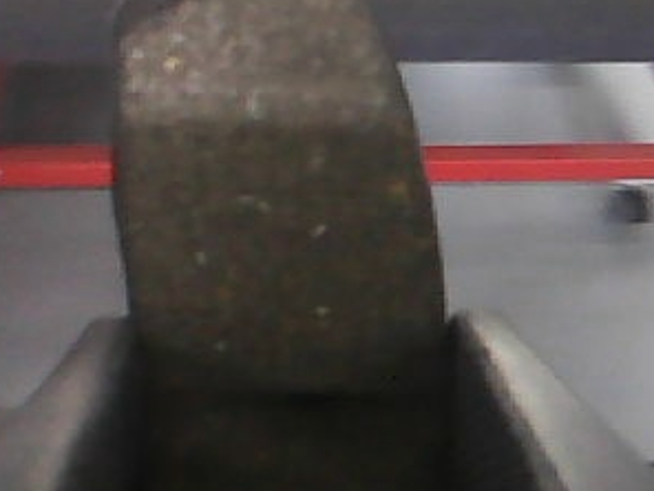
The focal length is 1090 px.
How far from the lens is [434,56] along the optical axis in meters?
0.688

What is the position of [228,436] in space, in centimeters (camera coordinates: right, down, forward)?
(-1.0, 2.0, 11.7)

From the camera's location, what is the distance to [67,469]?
0.092 metres

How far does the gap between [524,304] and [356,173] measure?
1.487 metres

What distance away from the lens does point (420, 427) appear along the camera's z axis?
0.118 meters

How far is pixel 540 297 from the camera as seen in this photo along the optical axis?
1584 millimetres

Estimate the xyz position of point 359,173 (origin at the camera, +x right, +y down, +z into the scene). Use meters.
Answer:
(0.003, -0.007, 0.110)

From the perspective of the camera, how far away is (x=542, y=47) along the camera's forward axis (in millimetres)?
687

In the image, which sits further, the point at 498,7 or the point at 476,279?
the point at 476,279

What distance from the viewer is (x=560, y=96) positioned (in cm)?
198.1

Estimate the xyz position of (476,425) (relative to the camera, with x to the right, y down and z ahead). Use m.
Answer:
(0.014, 0.017, 0.109)

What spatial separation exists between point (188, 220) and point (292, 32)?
0.022 m

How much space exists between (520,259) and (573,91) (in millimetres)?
495

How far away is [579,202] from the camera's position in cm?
174.9

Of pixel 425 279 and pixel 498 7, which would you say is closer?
pixel 425 279

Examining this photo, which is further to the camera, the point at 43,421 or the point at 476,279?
the point at 476,279

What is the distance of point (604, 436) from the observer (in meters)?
0.099

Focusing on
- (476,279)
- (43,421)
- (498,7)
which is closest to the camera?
(43,421)

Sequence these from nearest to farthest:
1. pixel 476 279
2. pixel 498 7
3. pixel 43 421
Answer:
pixel 43 421, pixel 498 7, pixel 476 279

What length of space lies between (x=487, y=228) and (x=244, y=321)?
5.219 feet

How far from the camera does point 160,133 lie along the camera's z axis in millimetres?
109

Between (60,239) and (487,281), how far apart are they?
0.621 metres

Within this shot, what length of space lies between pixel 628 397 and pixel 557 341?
11.6 cm
